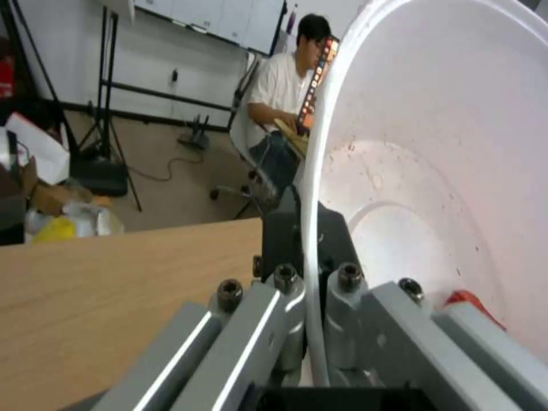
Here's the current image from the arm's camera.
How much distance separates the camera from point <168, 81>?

283.8 centimetres

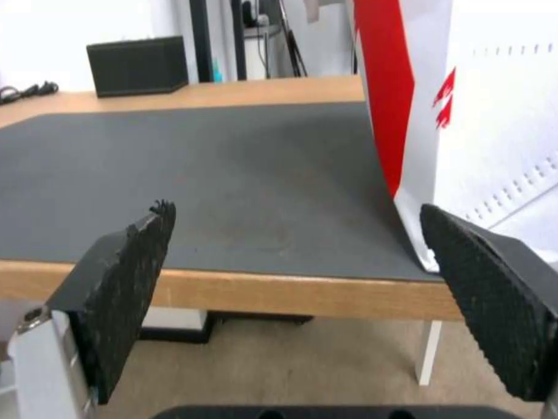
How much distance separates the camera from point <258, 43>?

184.9 centimetres

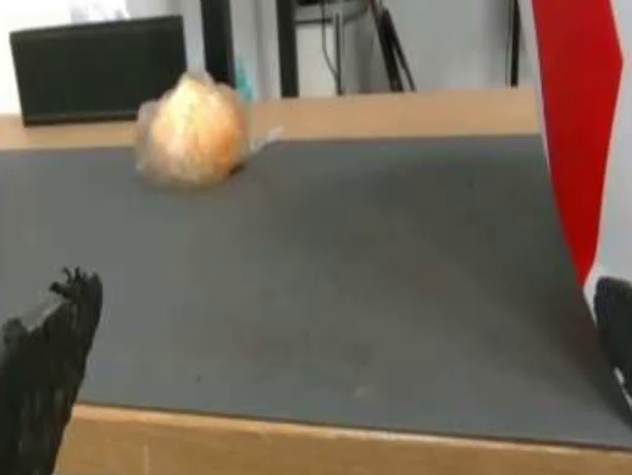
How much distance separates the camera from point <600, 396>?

23.0 centimetres

